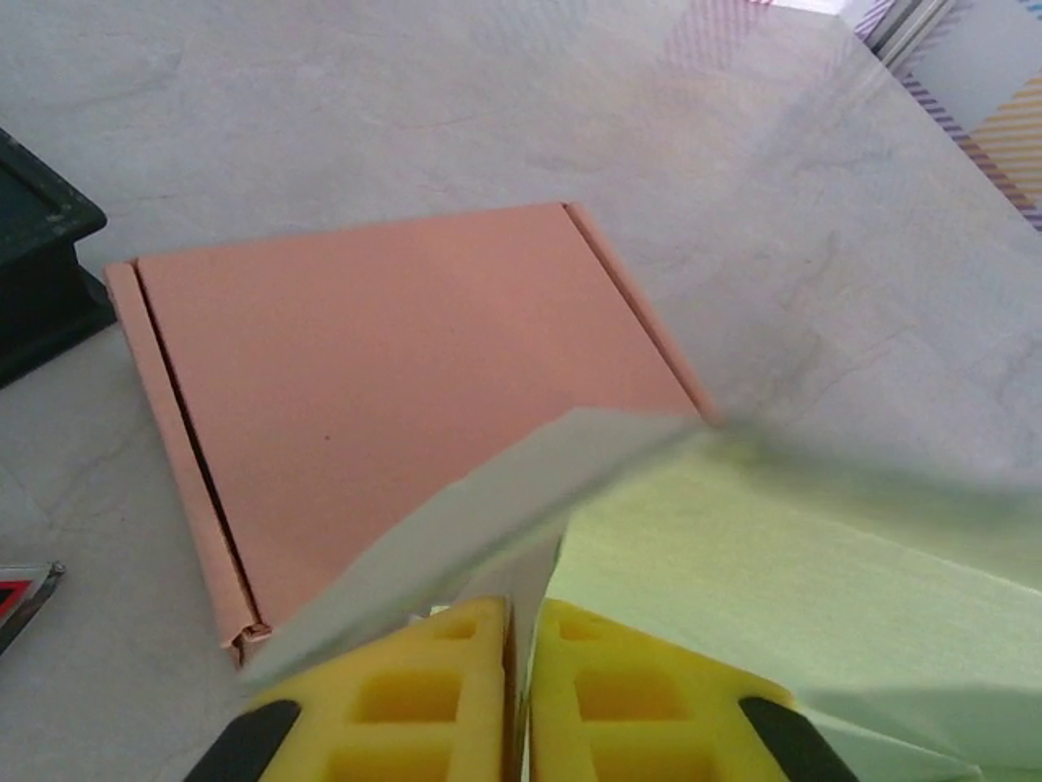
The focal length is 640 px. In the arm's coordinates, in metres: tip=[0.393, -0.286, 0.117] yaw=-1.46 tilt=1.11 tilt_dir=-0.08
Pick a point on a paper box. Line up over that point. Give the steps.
Paper box: pixel (331, 375)
Where the gripper would land: (384, 728)
Error right in the picture ≈ -0.031 m
Error up in the picture ≈ 0.074 m
Picture right, in the arm's axes = (cos(yaw), sin(yaw)) = (cos(-1.46), sin(-1.46)) = (0.111, -0.994)
Picture up, in the arm's axes = (-sin(yaw), cos(yaw)) = (0.994, 0.111)
Move = error right × picture right + error up × picture up = -0.031 × (0.111, -0.994) + 0.074 × (0.994, 0.111) = (0.070, 0.039) m
New position = tip + move = (0.393, -0.286) + (0.070, 0.039) = (0.463, -0.247) m
Length of the move = √(0.070² + 0.039²) = 0.080 m
Lined up before moving (within 0.02 m)? 0.080 ≥ 0.02, so no
